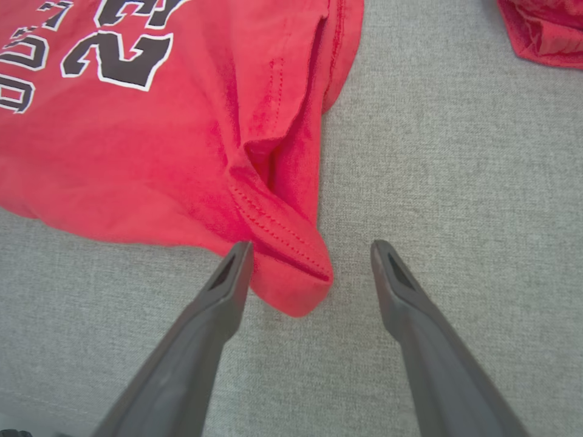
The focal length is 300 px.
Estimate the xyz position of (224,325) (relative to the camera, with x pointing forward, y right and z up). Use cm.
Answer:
(8.0, -1.7, -2.8)

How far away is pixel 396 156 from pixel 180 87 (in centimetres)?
12.4

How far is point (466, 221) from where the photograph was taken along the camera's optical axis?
0.123 meters

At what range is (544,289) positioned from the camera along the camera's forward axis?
4.33 inches

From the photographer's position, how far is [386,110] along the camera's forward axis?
0.472 feet

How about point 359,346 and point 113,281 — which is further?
point 113,281

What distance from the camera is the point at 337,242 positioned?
0.132m

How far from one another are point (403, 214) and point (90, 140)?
0.171 metres

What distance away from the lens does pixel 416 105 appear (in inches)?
5.57

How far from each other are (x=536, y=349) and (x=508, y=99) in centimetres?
11.3

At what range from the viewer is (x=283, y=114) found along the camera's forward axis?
0.128m

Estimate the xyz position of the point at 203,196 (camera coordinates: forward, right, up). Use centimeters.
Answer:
(14.8, -4.2, 1.1)

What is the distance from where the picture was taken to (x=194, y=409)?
6.4 centimetres

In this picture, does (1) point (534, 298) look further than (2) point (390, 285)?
Yes

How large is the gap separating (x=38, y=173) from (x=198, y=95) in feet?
0.310

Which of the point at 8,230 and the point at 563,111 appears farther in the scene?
the point at 8,230

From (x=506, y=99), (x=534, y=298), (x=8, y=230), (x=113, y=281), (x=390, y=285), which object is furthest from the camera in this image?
(x=8, y=230)

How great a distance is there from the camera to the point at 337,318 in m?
0.126

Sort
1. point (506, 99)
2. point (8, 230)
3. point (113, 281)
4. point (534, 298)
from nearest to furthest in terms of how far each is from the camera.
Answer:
point (534, 298), point (506, 99), point (113, 281), point (8, 230)

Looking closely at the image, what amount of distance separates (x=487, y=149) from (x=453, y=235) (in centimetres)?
4.5

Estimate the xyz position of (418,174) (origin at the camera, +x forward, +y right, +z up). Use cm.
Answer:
(13.2, 5.8, 2.0)

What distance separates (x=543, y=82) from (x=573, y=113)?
0.070 ft

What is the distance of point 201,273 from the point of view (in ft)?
0.470
